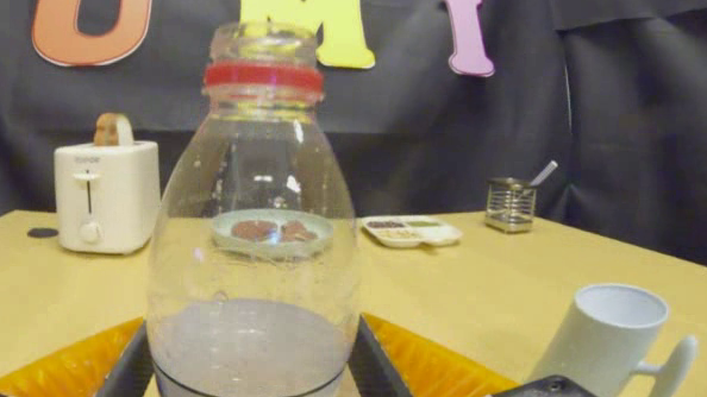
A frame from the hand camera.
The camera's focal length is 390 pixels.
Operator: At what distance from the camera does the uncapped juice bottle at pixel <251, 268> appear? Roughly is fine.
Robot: Approximately 4 in.
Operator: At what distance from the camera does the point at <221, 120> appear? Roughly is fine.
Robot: Approximately 4 in.
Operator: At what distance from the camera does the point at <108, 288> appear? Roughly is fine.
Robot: Approximately 13 in.
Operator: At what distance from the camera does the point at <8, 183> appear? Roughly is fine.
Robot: Approximately 22 in.
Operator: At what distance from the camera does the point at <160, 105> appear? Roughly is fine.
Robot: Approximately 26 in.
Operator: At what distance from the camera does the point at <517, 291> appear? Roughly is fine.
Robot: Approximately 16 in.
